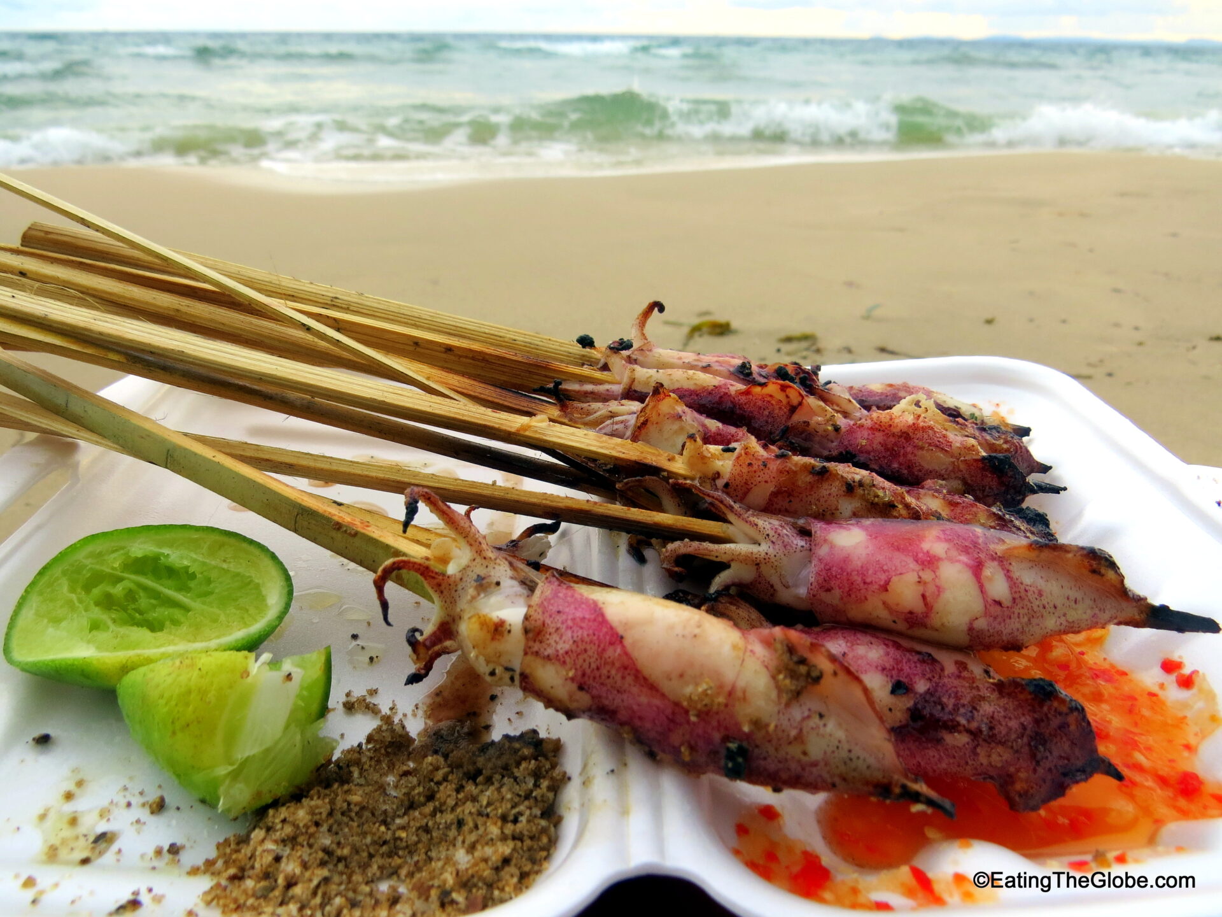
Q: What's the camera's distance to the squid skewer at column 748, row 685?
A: Its depth is about 5.7 inches.
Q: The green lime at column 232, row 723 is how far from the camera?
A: The depth is 6.1 inches.
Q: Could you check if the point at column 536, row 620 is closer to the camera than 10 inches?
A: Yes.
